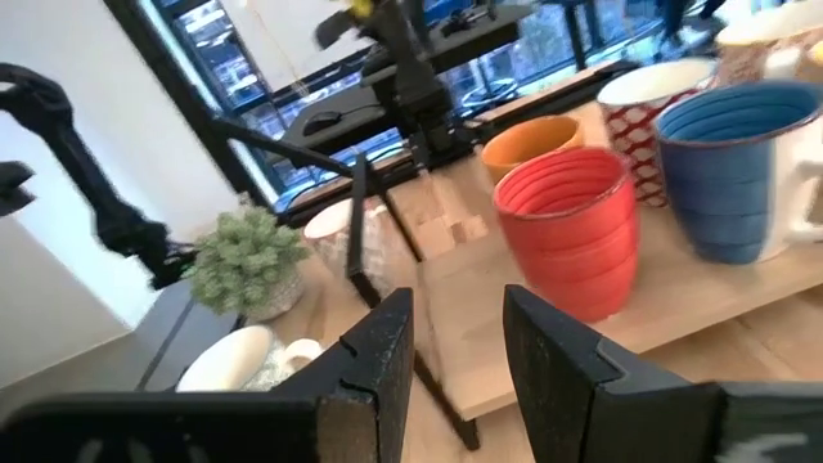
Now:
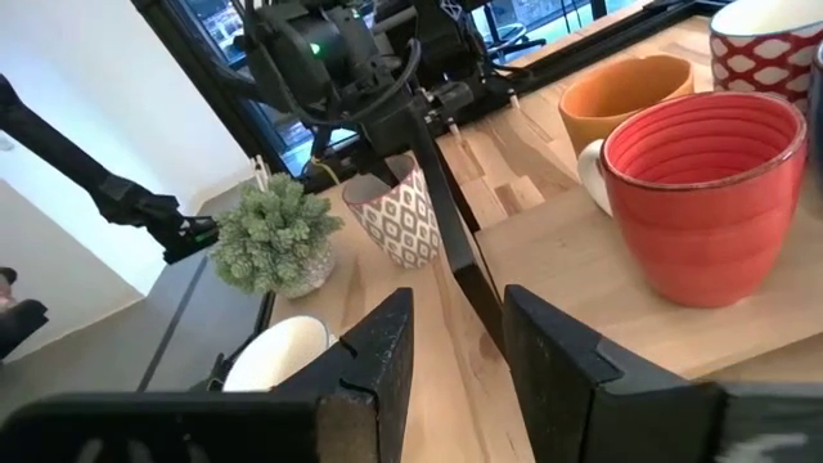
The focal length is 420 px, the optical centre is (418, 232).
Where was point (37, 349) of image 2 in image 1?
[17, 382]
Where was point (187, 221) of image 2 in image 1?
[173, 249]
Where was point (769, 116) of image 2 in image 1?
[608, 164]
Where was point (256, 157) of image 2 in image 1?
[243, 193]
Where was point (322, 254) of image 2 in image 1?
[289, 279]
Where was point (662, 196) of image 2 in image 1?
[525, 224]
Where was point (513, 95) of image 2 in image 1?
[477, 145]
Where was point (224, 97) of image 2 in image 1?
[217, 140]
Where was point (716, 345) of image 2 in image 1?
hidden
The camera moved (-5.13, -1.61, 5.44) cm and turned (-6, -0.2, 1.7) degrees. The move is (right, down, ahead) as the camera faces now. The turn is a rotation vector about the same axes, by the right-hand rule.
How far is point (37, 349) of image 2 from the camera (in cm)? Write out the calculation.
In image 1: (17, 382)
Lens distortion: small
Corrected for the turn = (17, 382) rotated by (6, 0.2, -1.7) degrees = (36, 345)
Shift in y = 345 − 349 = -4 px, too small to triangulate
Estimated depth ≈ 293.5 cm
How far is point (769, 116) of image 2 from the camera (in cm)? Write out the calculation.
In image 1: (608, 164)
Lens distortion: small
Corrected for the turn = (608, 164) rotated by (6, 0.2, -1.7) degrees = (611, 112)
Shift in x = 611 − 769 = -158 px
Pixels from centre = 611 − 418 = 193 px
Depth = (focal length × move right − pixels from centre × move ahead) ÷ shift = (420 × (-5.13) − 193 × 5.44) ÷ (-158) = (-2154.6 − 1049.92) ÷ (-158) = -3204.52 ÷ (-158) = 20.3 cm
